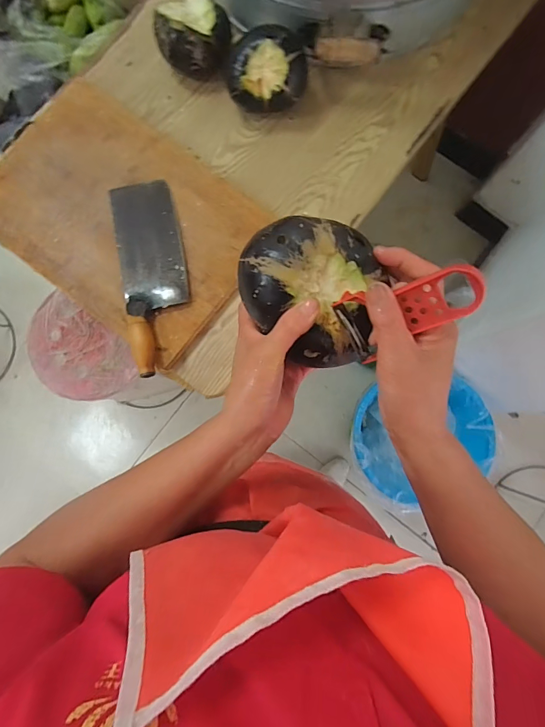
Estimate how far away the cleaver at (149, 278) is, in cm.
61.9
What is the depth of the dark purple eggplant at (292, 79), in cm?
63.5
